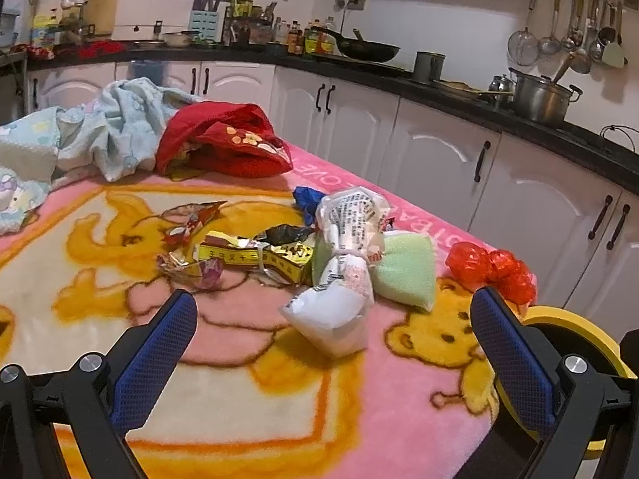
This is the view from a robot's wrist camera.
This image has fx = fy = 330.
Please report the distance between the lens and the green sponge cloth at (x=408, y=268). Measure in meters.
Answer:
About 0.336 m
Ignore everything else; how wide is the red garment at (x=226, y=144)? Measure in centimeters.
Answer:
About 11.9 cm
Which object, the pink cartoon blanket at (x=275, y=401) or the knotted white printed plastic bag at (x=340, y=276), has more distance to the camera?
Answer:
The knotted white printed plastic bag
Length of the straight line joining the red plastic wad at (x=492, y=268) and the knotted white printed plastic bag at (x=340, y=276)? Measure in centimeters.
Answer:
About 22.1 cm
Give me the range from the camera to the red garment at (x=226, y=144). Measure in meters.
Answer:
About 0.494 m
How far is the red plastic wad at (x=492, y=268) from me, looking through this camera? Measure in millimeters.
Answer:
About 370 mm
